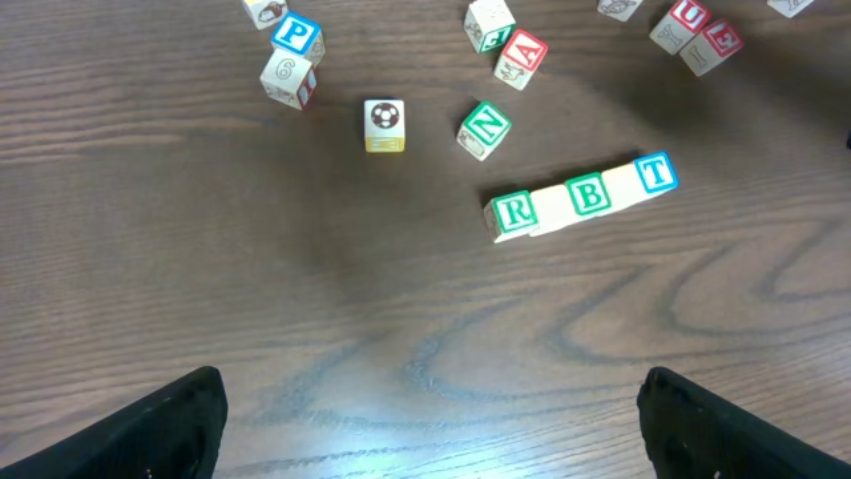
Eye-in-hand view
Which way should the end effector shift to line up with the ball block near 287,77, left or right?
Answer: left
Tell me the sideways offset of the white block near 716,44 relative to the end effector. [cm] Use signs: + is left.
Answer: -24.6
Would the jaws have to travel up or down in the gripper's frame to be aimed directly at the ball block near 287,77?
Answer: up
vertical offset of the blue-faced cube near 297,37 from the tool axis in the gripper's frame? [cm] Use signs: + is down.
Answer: -6.6
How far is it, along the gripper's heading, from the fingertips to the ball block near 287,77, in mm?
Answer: 273
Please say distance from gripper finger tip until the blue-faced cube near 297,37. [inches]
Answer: 12.5
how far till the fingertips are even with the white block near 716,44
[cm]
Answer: 33.3
